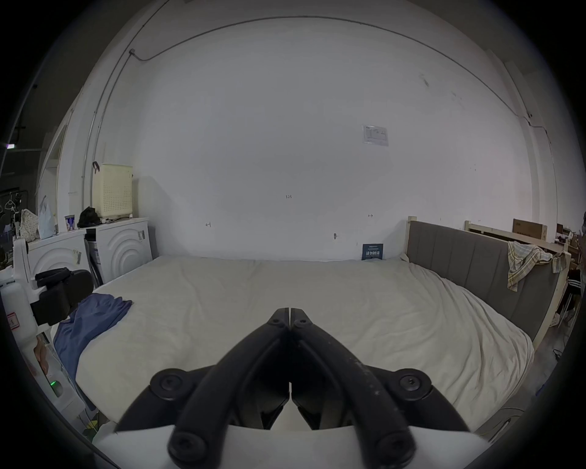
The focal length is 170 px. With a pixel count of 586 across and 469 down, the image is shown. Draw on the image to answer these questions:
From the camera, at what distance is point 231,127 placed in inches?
44.86

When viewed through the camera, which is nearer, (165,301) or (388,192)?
(165,301)

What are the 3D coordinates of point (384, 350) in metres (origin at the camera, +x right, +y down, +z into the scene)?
(0.262, 0.334, 0.383)

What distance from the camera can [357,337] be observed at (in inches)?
17.97

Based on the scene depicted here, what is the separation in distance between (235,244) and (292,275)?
1.914ft

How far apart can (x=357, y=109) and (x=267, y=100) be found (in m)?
0.722

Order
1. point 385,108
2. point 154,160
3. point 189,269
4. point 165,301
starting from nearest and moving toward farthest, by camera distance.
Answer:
point 165,301 → point 189,269 → point 385,108 → point 154,160

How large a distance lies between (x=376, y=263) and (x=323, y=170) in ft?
2.481

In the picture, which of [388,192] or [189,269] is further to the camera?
[388,192]

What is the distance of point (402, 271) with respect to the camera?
0.912 meters

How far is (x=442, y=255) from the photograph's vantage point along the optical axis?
28.85 inches

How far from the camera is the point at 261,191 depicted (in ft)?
4.010

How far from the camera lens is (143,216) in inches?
51.08

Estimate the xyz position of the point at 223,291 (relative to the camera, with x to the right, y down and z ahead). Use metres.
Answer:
(-0.325, 0.262, 0.739)

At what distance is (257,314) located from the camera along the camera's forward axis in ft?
1.947

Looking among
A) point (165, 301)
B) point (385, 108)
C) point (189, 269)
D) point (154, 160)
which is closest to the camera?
point (165, 301)

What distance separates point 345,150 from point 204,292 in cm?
127.0

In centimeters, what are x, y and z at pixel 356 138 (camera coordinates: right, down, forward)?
(47.7, -73.4, 112.5)

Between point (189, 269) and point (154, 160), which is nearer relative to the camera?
point (189, 269)

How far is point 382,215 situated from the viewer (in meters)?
1.213

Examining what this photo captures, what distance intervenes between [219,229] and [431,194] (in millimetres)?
1798

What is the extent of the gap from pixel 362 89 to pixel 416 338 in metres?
1.687

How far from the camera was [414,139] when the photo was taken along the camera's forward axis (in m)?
1.090
